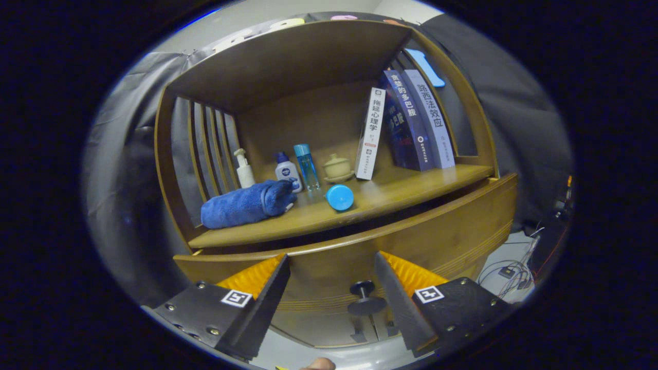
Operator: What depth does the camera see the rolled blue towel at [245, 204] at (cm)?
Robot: Depth: 23.3 centimeters.
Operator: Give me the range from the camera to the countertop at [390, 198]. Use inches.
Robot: 7.9 inches or so.
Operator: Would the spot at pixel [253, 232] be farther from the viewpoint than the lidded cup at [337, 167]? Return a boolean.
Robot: False
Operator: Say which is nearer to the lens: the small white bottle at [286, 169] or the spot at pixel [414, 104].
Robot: I'd say the spot at pixel [414, 104].
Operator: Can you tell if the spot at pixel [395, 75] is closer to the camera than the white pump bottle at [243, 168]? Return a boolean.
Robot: True
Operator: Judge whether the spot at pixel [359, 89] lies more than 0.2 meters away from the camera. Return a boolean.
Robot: True
